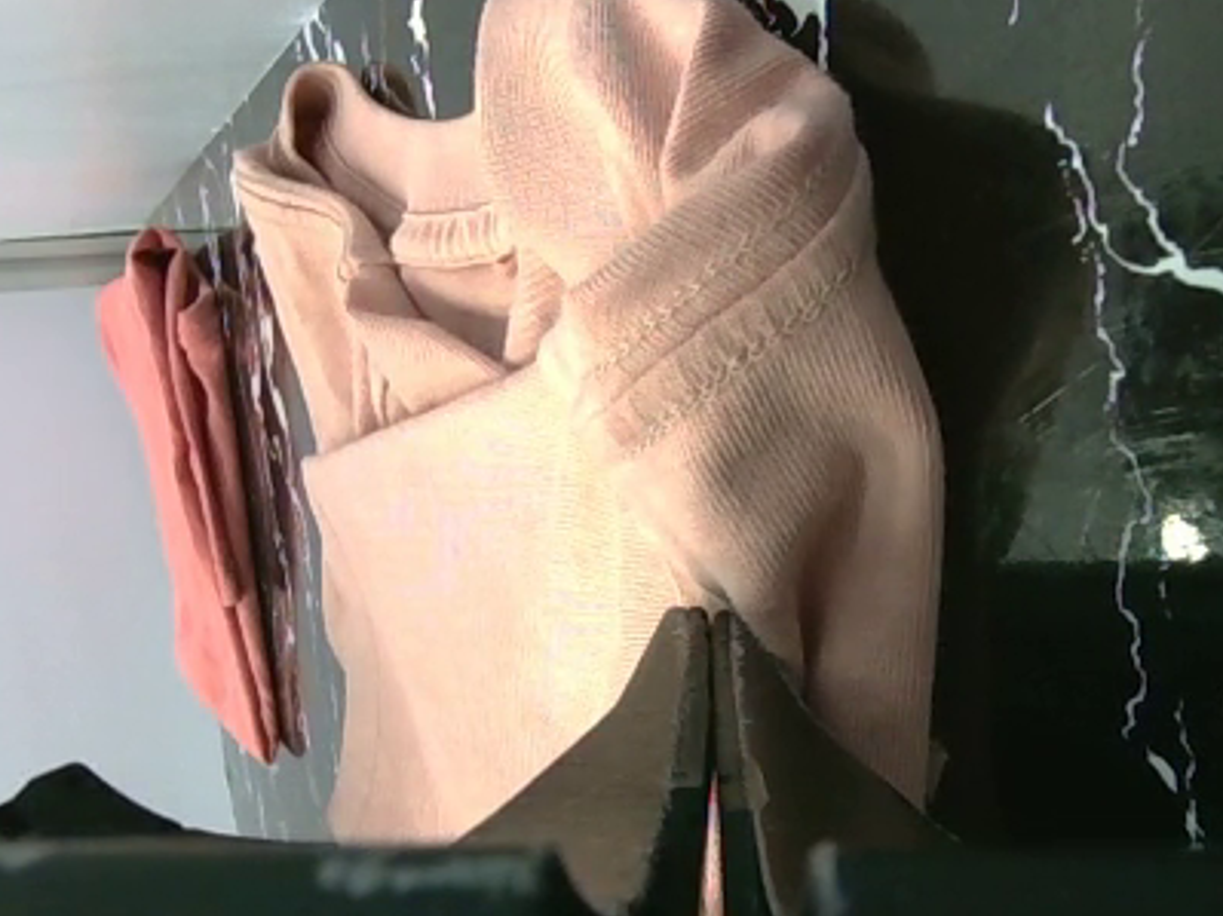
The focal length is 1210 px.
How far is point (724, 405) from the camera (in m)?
0.121
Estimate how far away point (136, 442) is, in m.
0.780
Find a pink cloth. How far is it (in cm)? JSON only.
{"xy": [157, 310], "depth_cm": 52.3}
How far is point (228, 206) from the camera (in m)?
0.463
